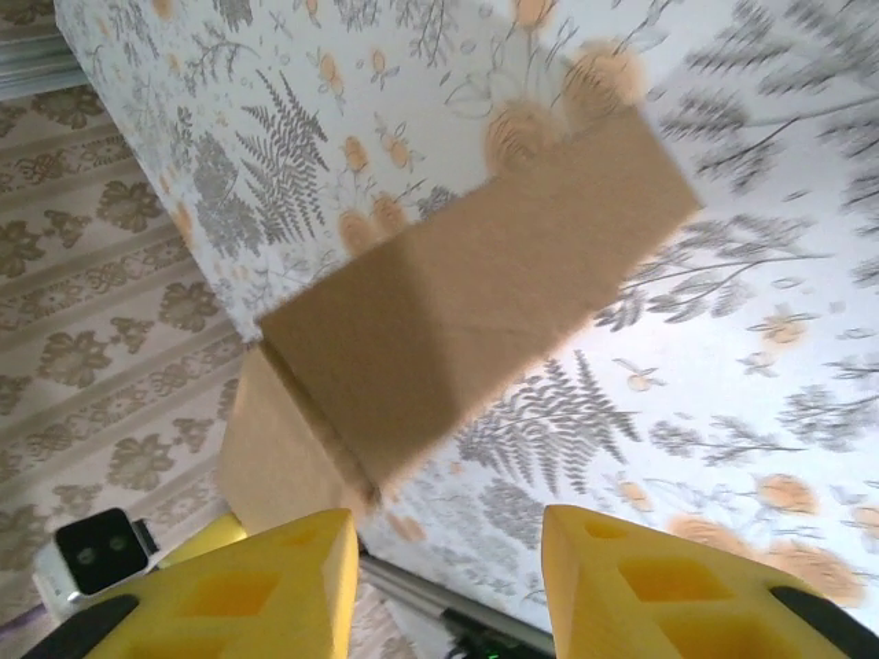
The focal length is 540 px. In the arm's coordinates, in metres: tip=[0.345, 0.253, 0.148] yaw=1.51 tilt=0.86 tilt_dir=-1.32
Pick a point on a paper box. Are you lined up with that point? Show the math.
Paper box: pixel (453, 316)
Going straight down, the gripper lands at: (765, 258)
Gap right in the image: about -0.034 m
Gap up in the image: about 0.012 m, ignoring height (the point only appears below the landing spot because of the viewpoint)
Image right, in the arm's axes = (cos(yaw), sin(yaw)) = (cos(1.51), sin(1.51)) = (0.061, 0.998)
Image up, in the arm's axes = (-sin(yaw), cos(yaw)) = (-0.998, 0.061)
Move = gap right * image right + gap up * image up = -0.034 * (0.061, 0.998) + 0.012 * (-0.998, 0.061) = (-0.014, -0.033) m
New position = tip + move = (0.345, 0.253) + (-0.014, -0.033) = (0.331, 0.220) m
Length of the move = sqrt((-0.014)^2 + (-0.033)^2) = 0.036 m
Lined up (within 0.02 m)? 0.036 >= 0.02, so no
